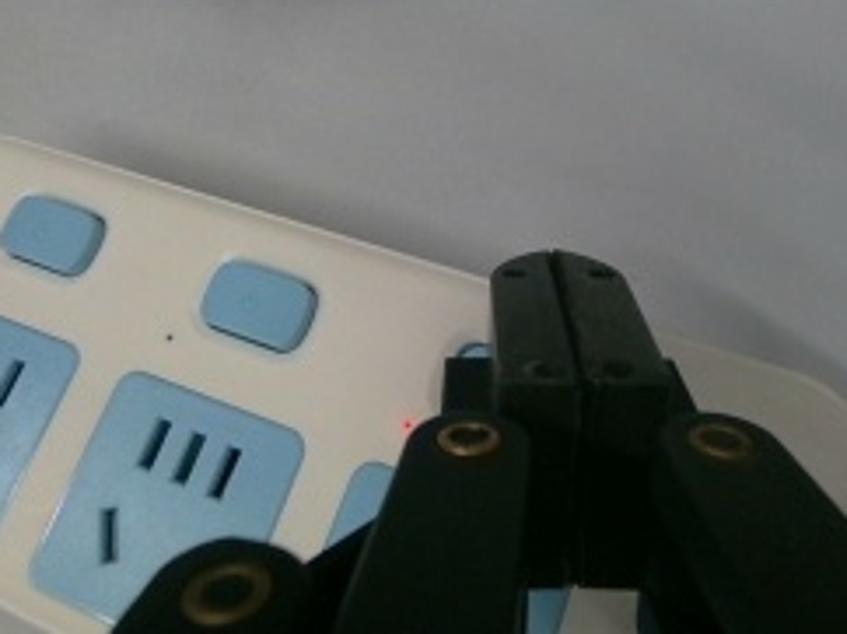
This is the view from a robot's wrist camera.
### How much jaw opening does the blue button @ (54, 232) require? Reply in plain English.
Maybe 1.1 cm.

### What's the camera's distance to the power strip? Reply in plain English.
Somewhere near 12.0 cm.

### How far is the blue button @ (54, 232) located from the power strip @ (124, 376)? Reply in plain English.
Close to 3.1 cm.

